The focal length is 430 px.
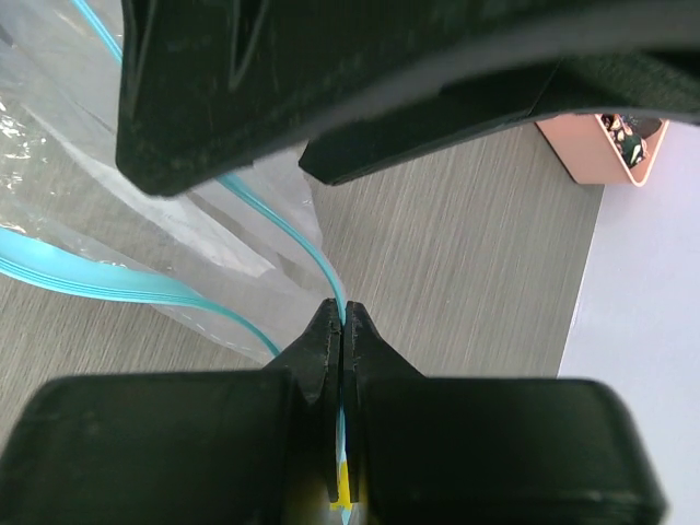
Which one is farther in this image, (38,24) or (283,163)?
(283,163)

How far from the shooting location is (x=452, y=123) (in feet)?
0.392

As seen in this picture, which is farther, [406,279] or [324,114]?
[406,279]

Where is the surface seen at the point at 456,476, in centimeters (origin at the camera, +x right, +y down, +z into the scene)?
(0.8, 1.5, 3.1)

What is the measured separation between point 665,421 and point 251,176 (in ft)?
1.814

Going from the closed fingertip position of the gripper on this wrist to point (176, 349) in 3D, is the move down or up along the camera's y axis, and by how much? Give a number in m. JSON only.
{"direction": "down", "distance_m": 0.050}

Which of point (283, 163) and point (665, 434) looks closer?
point (283, 163)

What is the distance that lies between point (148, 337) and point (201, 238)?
0.085 m

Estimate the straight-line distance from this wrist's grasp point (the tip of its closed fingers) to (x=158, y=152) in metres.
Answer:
0.087

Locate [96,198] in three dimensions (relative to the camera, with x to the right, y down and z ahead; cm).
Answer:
(-18.0, -4.5, 30.0)

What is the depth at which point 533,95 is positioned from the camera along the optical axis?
0.108 meters

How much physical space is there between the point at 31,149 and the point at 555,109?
1.031 ft

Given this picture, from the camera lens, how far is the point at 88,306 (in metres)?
0.299

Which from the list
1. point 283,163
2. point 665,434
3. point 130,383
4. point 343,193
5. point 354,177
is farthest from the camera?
point 665,434

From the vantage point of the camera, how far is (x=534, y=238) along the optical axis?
574 mm

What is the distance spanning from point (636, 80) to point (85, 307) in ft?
1.085

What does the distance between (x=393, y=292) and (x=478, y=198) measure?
6.49 inches

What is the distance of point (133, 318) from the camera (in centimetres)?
31.6

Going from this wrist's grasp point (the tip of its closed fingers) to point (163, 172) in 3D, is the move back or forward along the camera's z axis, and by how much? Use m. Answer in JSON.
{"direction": "back", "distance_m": 0.069}

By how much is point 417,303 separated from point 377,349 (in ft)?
1.227

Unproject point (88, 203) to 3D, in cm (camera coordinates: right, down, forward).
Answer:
(-18.5, -4.1, 29.7)

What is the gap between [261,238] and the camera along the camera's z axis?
0.366 meters

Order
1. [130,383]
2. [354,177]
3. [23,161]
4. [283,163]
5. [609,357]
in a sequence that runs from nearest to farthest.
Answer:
[130,383] → [354,177] → [23,161] → [283,163] → [609,357]

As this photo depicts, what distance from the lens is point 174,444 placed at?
32 millimetres

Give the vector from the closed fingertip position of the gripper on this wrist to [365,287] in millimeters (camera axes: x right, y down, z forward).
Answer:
(17, 7, 280)

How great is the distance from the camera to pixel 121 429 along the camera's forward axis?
33 millimetres

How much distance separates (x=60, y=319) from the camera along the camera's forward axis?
29.1cm
